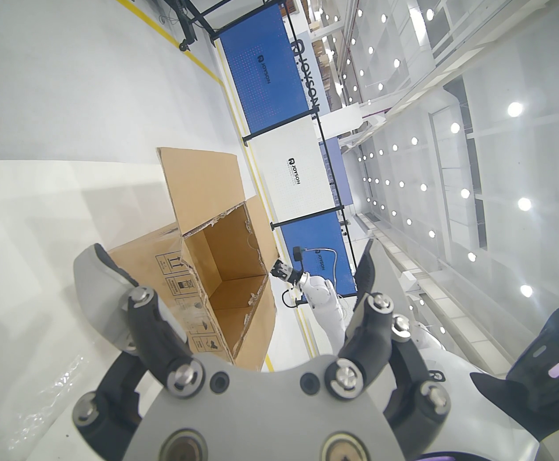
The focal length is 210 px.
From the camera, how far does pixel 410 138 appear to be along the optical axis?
5825 millimetres

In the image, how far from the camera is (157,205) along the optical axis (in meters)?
0.472

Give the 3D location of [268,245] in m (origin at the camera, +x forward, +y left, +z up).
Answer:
(0.680, 0.036, -0.048)

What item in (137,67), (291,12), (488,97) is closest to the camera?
(137,67)

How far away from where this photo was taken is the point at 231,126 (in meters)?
2.928

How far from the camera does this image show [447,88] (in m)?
4.407

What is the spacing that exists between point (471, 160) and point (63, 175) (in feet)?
19.693

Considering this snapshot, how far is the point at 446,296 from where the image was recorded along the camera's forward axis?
219.47 inches

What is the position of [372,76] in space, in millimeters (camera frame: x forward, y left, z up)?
(6077, -2663, 4420)

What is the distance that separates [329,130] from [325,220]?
2.776m

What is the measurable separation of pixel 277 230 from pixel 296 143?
1366 mm

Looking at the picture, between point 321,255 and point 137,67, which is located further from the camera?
point 321,255

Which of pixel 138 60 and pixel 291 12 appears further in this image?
pixel 291 12

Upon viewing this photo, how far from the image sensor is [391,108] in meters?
5.374

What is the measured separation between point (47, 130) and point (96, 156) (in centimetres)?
22.0

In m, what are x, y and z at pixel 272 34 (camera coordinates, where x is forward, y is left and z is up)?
(2.766, 0.086, 2.647)

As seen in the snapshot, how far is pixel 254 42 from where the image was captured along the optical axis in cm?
284.2

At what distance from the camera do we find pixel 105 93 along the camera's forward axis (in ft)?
3.517

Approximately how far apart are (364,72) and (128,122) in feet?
24.121

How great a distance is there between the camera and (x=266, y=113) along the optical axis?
305.4 cm

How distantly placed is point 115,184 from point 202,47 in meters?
3.191

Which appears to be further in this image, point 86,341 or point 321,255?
point 321,255

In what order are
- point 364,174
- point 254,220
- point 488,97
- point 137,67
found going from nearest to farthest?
point 254,220 → point 137,67 → point 488,97 → point 364,174
